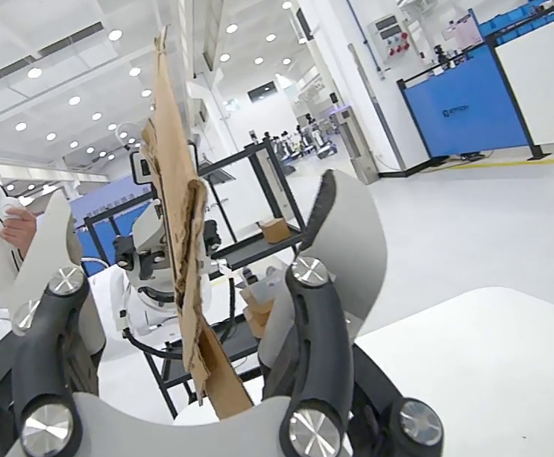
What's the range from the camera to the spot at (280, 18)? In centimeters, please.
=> Looks like 529.7 centimeters.
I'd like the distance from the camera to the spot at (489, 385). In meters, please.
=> 0.479 meters.
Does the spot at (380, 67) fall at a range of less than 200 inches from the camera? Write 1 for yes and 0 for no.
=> 1
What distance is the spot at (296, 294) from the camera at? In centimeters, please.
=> Depth: 8.9 centimeters.
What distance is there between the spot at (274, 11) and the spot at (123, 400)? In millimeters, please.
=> Around 5420 millimeters.
